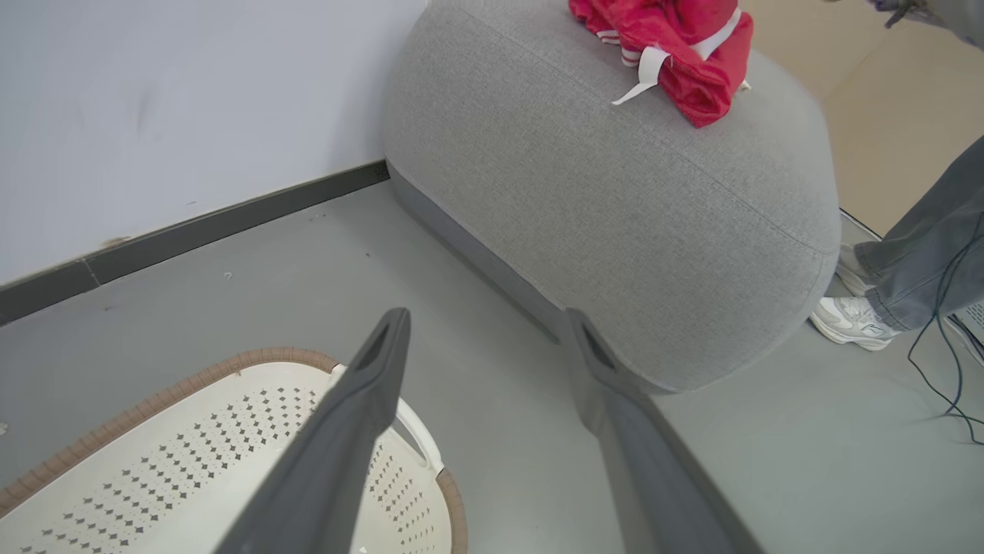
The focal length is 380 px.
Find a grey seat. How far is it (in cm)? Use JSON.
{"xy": [636, 218], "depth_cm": 36.8}
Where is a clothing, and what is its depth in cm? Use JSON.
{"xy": [903, 262], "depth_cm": 79.9}
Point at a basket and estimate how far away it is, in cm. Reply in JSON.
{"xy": [144, 489], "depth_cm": 26.6}
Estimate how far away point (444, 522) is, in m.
0.260
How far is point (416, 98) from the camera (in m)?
0.462
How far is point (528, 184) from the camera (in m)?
0.418
